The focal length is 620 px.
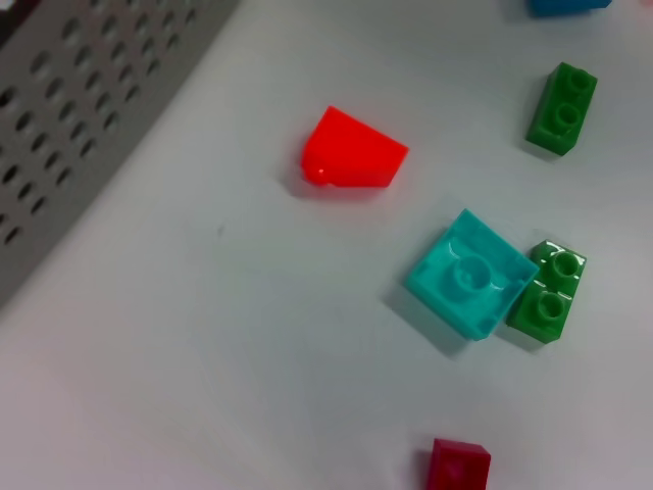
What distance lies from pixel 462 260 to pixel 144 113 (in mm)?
113

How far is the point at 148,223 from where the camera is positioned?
0.209 m

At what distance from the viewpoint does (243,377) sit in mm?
199

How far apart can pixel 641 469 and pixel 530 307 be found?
0.064 meters

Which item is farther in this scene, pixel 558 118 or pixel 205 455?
pixel 558 118

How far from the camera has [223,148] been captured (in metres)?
0.220

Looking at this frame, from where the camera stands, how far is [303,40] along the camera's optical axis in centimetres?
23.6

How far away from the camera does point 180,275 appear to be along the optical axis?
0.674 ft

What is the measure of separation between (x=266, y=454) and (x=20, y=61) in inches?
5.07

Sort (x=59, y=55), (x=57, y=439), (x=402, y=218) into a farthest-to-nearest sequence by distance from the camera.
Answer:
1. (x=402, y=218)
2. (x=57, y=439)
3. (x=59, y=55)

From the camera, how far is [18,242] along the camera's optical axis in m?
0.167

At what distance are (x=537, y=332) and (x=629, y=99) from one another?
0.350 ft

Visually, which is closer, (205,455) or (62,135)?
(62,135)

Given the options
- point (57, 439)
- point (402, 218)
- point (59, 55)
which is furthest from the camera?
point (402, 218)

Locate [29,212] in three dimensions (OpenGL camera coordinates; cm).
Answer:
(-7.6, 1.0, -16.3)

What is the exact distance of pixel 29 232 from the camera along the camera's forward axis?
16.9cm

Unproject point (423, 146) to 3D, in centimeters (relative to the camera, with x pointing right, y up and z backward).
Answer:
(3.8, 3.8, -23.0)

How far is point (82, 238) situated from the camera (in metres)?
0.205

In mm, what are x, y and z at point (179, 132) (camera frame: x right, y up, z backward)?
(-50, 41, -219)

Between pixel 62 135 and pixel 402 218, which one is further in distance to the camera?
pixel 402 218

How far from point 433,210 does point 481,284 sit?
3.3cm

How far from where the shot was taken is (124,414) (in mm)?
191

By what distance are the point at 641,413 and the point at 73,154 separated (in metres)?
0.197
